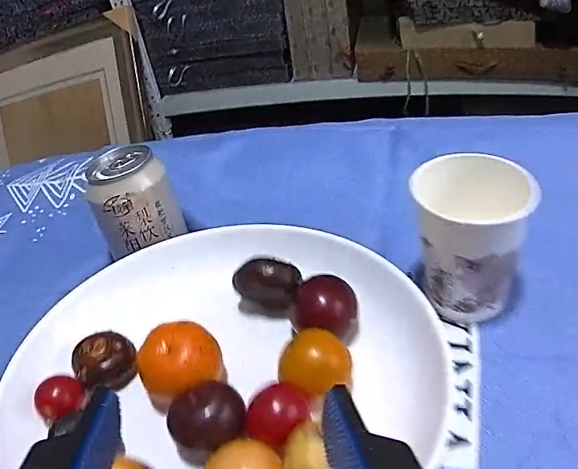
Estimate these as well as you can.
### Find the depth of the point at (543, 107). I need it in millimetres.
~1153 mm

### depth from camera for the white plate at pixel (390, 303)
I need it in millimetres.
~278 mm

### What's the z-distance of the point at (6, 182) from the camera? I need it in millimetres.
~563 mm

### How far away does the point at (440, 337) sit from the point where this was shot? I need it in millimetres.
~240 mm

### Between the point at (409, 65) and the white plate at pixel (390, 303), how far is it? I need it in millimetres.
~1026 mm

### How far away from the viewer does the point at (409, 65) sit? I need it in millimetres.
~1161 mm

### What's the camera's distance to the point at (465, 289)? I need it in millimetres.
~271 mm

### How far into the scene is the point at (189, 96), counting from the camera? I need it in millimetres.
~1345 mm

